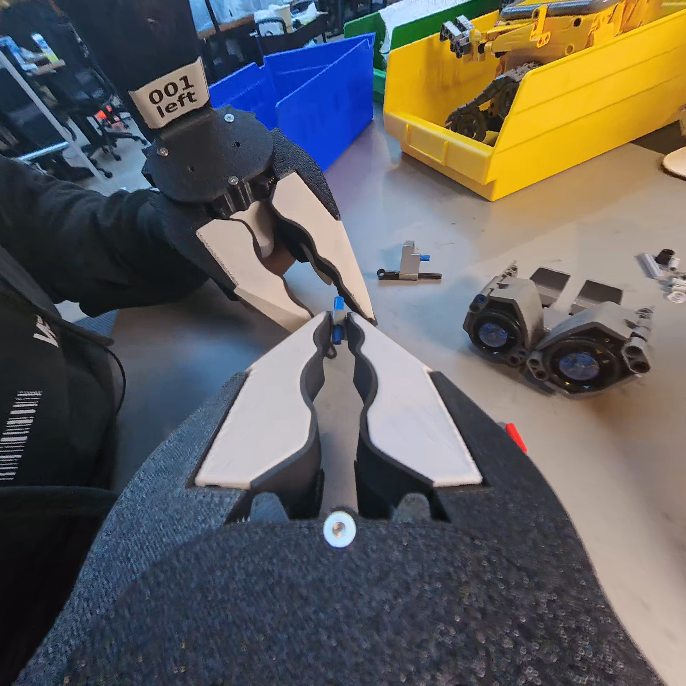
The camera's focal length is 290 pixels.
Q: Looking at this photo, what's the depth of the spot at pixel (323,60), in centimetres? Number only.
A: 47.4
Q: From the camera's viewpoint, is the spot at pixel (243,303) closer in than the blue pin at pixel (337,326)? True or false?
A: False.
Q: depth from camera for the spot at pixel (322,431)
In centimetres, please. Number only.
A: 18.6
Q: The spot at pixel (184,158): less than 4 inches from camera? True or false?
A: False.
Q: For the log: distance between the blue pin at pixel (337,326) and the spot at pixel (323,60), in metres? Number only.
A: 0.568
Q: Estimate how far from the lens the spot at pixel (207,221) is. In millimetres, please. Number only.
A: 161
